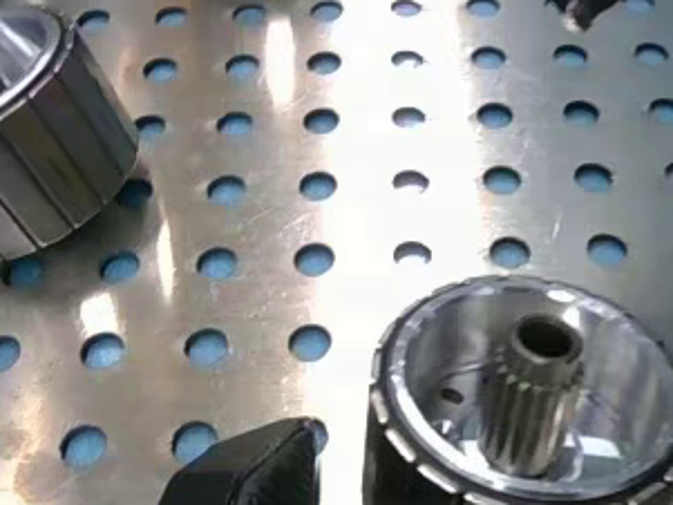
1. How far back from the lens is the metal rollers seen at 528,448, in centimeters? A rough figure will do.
about 9 cm
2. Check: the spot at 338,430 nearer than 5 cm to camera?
no
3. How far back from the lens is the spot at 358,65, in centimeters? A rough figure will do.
about 17 cm
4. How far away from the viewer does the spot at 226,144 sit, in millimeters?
about 162 mm
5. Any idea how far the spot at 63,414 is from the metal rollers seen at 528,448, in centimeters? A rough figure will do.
about 7 cm
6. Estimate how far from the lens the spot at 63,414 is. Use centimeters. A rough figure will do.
about 13 cm
